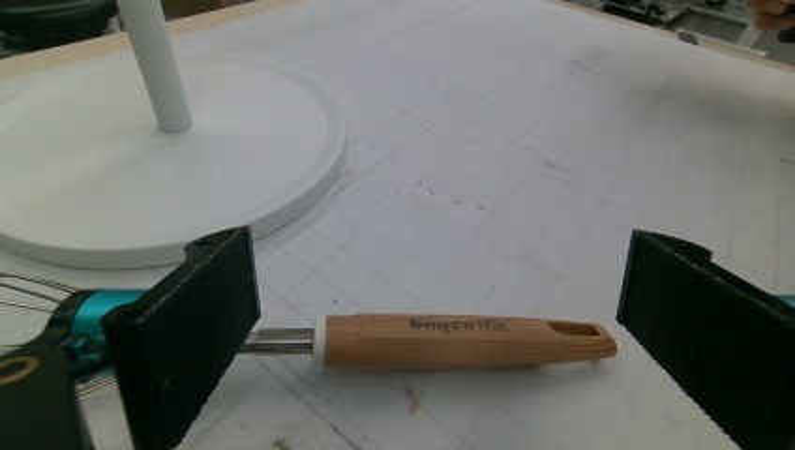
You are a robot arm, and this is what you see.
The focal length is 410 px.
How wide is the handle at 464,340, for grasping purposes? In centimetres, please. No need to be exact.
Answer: 2 cm.
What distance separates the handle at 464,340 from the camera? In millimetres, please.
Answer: 153 mm.
